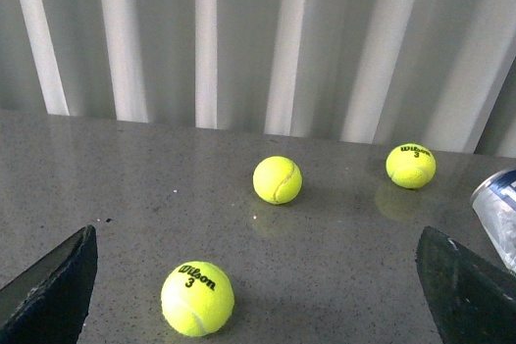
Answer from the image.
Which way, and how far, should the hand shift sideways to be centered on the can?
294 mm to the right
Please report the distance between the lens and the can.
415 mm
